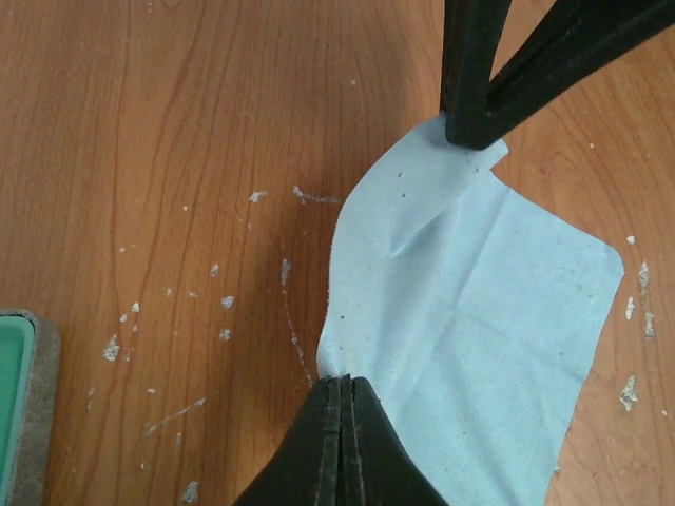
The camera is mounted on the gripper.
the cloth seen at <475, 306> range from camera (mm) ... 163
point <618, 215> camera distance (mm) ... 182
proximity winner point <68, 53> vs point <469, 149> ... point <469, 149>
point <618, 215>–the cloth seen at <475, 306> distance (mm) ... 83
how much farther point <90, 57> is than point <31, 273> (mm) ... 35
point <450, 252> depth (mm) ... 169
